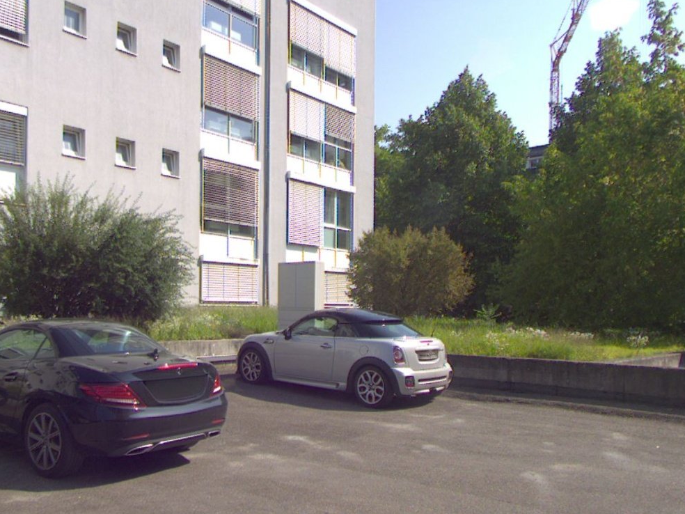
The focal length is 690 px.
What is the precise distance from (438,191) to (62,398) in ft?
103

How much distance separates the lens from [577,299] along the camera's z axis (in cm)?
1964

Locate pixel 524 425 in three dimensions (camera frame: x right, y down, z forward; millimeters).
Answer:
(2205, 2008, 8922)

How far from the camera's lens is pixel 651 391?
34.1ft

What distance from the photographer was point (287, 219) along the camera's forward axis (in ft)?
80.2

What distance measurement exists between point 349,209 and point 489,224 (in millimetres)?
10269

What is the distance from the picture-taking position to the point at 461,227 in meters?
36.5

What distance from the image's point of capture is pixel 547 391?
11.2m

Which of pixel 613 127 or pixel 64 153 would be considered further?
pixel 613 127

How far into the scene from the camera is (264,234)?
2323cm

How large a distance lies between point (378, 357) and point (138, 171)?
11.1 metres

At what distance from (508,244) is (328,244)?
12.9m

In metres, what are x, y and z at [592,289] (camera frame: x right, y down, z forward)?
(6.53, 0.87, 19.86)

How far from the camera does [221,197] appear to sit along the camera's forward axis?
24.3m

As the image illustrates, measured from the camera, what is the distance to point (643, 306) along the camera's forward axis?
1888 centimetres

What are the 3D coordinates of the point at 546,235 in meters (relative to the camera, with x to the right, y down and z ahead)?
(5.35, -0.53, 19.87)

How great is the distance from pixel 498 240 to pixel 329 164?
12.8 meters

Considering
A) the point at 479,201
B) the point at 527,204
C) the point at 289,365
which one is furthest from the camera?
the point at 479,201

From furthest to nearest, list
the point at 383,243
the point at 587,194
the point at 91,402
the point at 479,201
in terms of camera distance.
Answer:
the point at 479,201 > the point at 383,243 > the point at 587,194 > the point at 91,402

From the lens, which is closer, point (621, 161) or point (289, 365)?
point (289, 365)

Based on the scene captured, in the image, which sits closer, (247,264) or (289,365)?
(289,365)

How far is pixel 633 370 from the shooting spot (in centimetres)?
1059

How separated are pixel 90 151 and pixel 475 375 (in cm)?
1117
